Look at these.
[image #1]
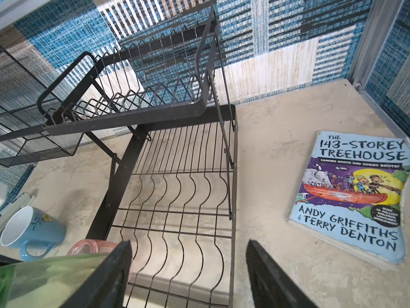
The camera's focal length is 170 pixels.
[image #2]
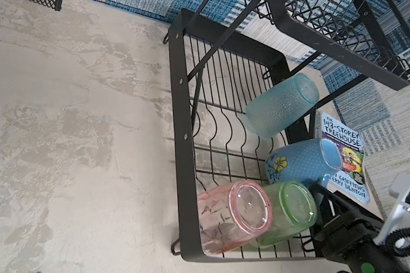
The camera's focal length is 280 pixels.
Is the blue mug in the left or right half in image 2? Right.
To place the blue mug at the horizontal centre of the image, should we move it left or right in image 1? Right.
